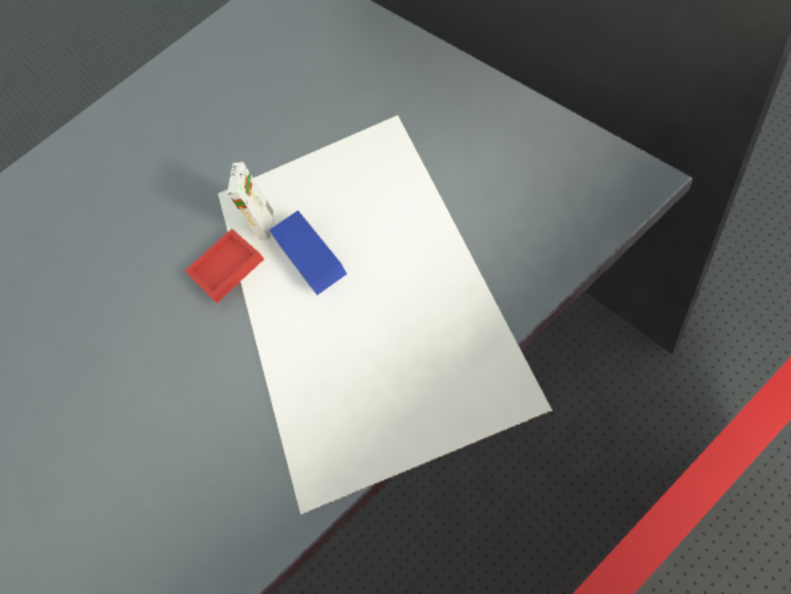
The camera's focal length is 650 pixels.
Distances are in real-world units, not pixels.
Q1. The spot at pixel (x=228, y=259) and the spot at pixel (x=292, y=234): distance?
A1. 10.4 centimeters

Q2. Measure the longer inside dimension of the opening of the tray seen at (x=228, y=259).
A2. 7.4 centimeters

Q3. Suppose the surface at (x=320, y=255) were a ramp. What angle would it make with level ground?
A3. 0°

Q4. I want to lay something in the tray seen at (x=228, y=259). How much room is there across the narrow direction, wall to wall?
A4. 5.4 centimeters

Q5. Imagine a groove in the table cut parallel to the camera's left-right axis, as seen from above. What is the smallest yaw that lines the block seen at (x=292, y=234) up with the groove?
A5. 55°

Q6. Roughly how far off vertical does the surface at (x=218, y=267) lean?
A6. 90°

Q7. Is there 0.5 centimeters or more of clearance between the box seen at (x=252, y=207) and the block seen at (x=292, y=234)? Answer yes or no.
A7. Yes

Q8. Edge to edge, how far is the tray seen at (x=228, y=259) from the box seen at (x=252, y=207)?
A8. 1.6 centimeters

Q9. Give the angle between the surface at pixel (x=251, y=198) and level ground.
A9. 90°

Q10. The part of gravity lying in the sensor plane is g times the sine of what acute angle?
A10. 31°

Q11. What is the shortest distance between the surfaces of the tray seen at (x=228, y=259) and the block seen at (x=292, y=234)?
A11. 2.8 centimeters

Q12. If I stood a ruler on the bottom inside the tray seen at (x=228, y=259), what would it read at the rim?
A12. 0.8 centimeters

